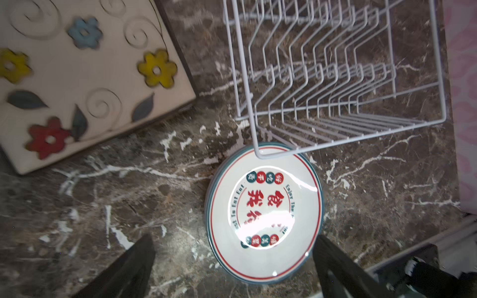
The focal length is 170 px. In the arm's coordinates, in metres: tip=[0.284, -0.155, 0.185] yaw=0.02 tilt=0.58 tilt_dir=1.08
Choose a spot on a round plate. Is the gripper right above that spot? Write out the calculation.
Round plate: pixel (264, 204)
Going straight down, the gripper lands at: (199, 185)
Gap right in the picture: about 0.101 m
Gap up in the picture: about -0.030 m
Picture right, in the arm's axes = (cos(yaw), sin(yaw)) = (cos(0.02), sin(0.02)) = (1.000, 0.020)
Picture up, in the arm's axes = (-sin(yaw), cos(yaw)) = (-0.020, 1.000)
Move = gap right * picture right + gap up * picture up = 0.101 * (1.000, 0.020) + (-0.030) * (-0.020, 1.000) = (0.102, -0.028) m
Goal = tip + move = (0.284, -0.155) + (0.102, -0.028) = (0.386, -0.183) m
Distance to move = sqrt(0.102^2 + (-0.028)^2) = 0.106 m
Lined up (within 0.02 m)? 0.106 >= 0.02, so no
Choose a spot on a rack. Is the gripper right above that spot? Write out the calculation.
Rack: pixel (323, 63)
Going straight down, the gripper lands at: (199, 185)
Gap right in the picture: about 0.249 m
Gap up in the picture: about 0.218 m
Picture right, in the arm's axes = (cos(yaw), sin(yaw)) = (cos(0.02), sin(0.02)) = (1.000, 0.020)
Picture up, in the arm's axes = (-sin(yaw), cos(yaw)) = (-0.020, 1.000)
Move = gap right * picture right + gap up * picture up = 0.249 * (1.000, 0.020) + 0.218 * (-0.020, 1.000) = (0.245, 0.223) m
Goal = tip + move = (0.284, -0.155) + (0.245, 0.223) = (0.529, 0.068) m
Distance to move = sqrt(0.245^2 + 0.223^2) = 0.331 m
Lined up (within 0.02 m)? 0.331 >= 0.02, so no
